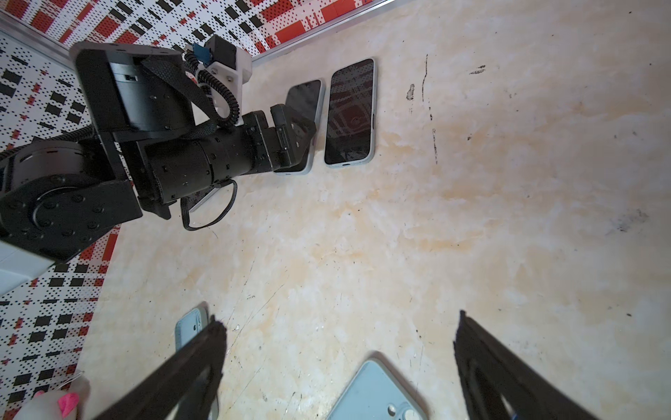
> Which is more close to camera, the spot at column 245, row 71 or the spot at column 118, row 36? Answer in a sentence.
Of the spot at column 245, row 71 and the spot at column 118, row 36, the camera is closer to the spot at column 245, row 71.
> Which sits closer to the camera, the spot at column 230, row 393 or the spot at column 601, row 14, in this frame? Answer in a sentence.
Checking the spot at column 230, row 393 against the spot at column 601, row 14, the one with less depth is the spot at column 601, row 14.
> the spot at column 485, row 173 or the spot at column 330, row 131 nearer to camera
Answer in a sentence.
Of the spot at column 485, row 173 and the spot at column 330, row 131, the one in front from the camera's view is the spot at column 485, row 173.
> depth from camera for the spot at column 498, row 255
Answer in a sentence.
In this image, the depth of the spot at column 498, row 255 is roughly 8.5 in.
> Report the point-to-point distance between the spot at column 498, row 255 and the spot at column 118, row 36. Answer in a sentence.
In the real scene, the spot at column 498, row 255 and the spot at column 118, row 36 are separated by 32.2 in, point to point.
